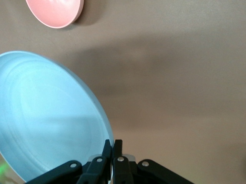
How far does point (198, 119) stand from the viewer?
402 mm

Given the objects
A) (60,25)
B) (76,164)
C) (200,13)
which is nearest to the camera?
(76,164)

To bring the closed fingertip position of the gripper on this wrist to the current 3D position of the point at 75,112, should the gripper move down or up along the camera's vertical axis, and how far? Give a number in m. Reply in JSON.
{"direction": "up", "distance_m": 0.037}

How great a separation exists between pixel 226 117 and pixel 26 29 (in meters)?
0.597

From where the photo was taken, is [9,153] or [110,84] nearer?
[9,153]

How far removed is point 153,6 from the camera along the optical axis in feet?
1.056

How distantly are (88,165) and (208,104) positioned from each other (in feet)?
1.181

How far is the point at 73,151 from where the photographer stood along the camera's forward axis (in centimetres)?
19.0

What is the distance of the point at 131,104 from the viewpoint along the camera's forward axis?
434 mm

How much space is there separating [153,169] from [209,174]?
0.493 m

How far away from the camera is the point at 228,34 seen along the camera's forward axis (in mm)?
309

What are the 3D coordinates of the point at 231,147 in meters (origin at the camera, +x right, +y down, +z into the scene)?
(0.301, 0.154, 0.412)

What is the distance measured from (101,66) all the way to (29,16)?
24.0cm

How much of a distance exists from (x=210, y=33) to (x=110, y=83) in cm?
26.7

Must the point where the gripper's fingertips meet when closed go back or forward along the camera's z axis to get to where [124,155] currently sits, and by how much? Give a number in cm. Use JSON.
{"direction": "back", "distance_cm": 3.5}

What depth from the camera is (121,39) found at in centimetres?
36.7

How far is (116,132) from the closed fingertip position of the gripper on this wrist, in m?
0.335

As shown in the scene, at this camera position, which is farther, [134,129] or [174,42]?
[134,129]

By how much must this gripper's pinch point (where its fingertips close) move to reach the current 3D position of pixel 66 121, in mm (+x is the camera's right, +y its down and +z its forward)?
(-59, -24, 16)

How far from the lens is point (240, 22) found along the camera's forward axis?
296 millimetres

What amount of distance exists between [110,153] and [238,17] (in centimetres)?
35.3

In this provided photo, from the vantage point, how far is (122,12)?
341mm

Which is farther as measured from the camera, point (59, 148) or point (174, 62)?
point (174, 62)

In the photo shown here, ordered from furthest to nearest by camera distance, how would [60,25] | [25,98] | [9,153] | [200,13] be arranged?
1. [60,25]
2. [200,13]
3. [9,153]
4. [25,98]

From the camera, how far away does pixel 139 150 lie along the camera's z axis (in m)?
0.498

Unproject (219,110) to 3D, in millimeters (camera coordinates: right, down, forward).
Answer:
(245, 46, 379)

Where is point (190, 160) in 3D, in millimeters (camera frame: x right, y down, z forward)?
(210, 216, 465)
